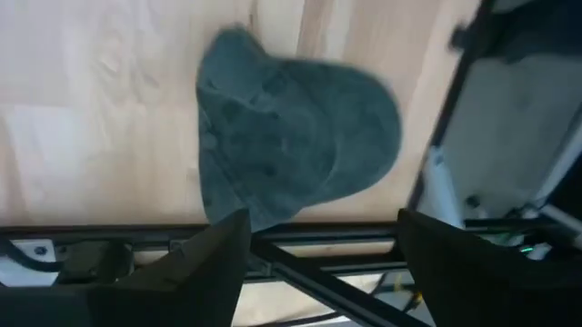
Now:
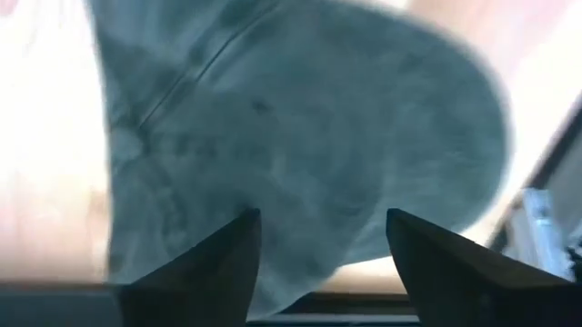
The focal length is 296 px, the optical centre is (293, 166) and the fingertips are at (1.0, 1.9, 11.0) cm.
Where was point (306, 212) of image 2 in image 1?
[300, 166]
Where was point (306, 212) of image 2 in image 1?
[300, 166]
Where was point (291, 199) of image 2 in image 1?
[292, 160]
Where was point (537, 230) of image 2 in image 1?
[436, 172]
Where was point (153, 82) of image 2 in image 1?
[221, 108]
